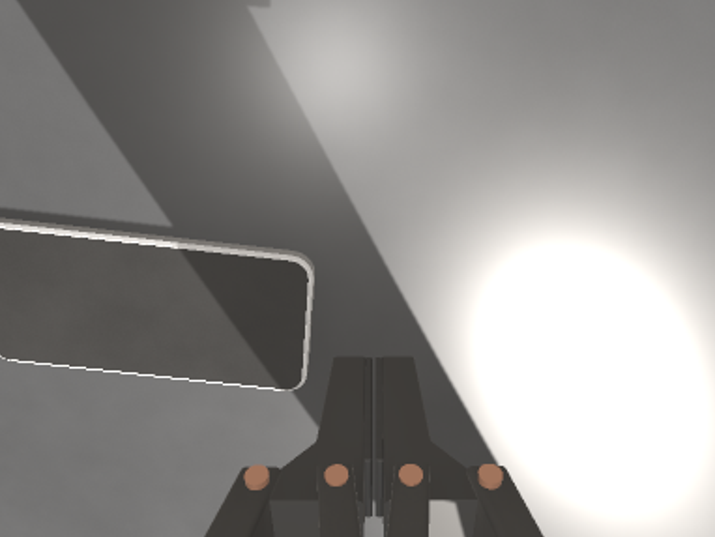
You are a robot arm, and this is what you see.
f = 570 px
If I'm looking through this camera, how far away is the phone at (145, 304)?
approx. 273 mm
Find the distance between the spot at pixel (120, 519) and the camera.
approx. 353 mm
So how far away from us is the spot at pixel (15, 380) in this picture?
approx. 310 mm
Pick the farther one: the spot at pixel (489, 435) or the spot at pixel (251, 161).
the spot at pixel (489, 435)
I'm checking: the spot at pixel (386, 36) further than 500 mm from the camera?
no
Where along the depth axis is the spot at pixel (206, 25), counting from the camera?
approx. 222 mm
